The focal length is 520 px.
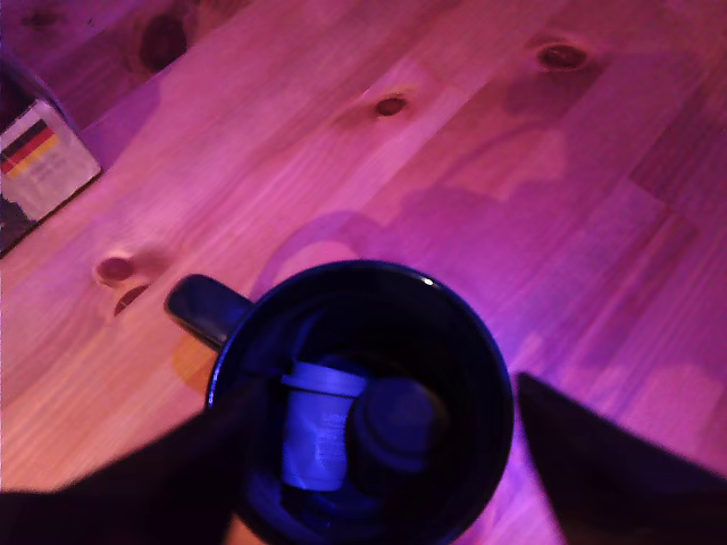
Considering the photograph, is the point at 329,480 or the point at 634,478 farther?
the point at 329,480

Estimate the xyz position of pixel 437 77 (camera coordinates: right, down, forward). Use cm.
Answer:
(4.4, -11.3, 29.8)

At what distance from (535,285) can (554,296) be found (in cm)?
1.0

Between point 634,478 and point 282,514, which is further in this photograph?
point 282,514

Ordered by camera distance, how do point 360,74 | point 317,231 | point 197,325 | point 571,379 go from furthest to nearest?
1. point 360,74
2. point 317,231
3. point 571,379
4. point 197,325

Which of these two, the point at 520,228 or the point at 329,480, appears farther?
the point at 520,228

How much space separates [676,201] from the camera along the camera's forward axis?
0.898 ft

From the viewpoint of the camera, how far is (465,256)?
25.9cm

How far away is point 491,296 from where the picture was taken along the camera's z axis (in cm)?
25.1

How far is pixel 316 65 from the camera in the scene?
0.978 feet

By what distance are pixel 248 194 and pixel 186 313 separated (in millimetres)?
119

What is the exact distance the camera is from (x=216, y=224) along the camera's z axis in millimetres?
260

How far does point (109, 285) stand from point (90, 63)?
0.449 feet

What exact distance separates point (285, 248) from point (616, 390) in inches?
6.64

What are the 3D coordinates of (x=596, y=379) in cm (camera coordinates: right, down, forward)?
(10.8, 4.9, 23.9)

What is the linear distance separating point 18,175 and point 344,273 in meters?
0.17

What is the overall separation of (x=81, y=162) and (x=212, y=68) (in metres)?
0.09

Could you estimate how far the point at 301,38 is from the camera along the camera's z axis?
0.30 meters

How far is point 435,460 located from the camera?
161mm

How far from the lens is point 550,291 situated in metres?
0.25

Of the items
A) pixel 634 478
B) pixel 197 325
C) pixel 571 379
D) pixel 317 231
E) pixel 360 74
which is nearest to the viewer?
pixel 634 478

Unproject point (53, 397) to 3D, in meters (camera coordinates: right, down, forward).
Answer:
(-0.135, 0.055, 0.227)

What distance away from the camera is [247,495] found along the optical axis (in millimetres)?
117
